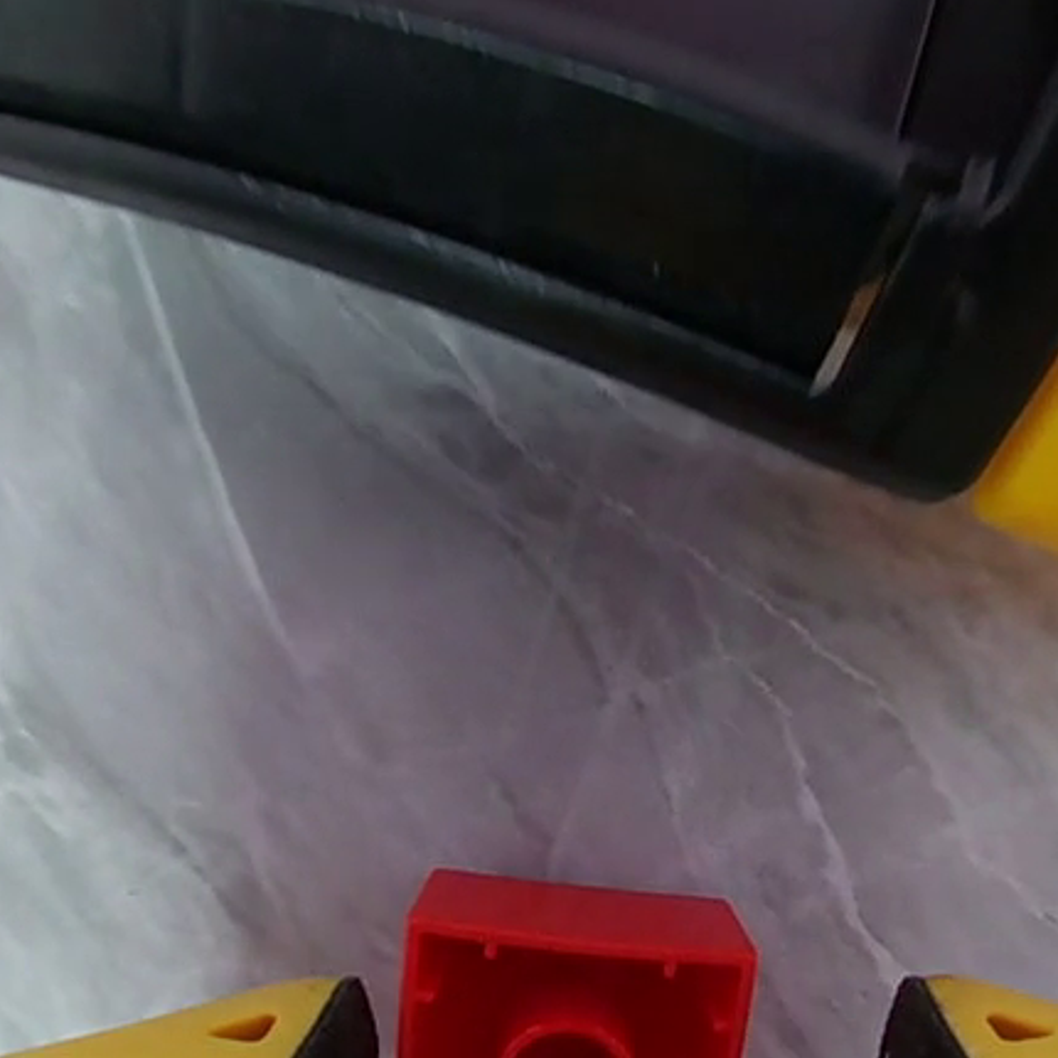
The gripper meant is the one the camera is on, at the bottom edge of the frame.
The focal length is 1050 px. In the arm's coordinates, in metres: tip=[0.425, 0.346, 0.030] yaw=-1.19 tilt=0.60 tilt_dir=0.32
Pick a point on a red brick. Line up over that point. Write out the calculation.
Red brick: at (574, 1049)
Spot straight below the gripper: (648, 1026)
Gap right in the image ≈ -0.007 m
Gap up in the image ≈ -0.002 m
Image right, in the arm's axes = (cos(yaw), sin(yaw)) = (cos(-1.19), sin(-1.19)) = (0.372, -0.928)
Image up, in the arm's axes = (-sin(yaw), cos(yaw)) = (0.928, 0.372)
Move = gap right × image right + gap up × image up = -0.007 × (0.372, -0.928) + (-0.002) × (0.928, 0.372) = (-0.004, 0.006) m
Goal = tip + move = (0.425, 0.346) + (-0.004, 0.006) = (0.421, 0.352) m
Distance to move = √((-0.004)² + 0.006²) = 0.007 m
Lined up before the move (within 0.02 m)? 0.007 < 0.02, so yes
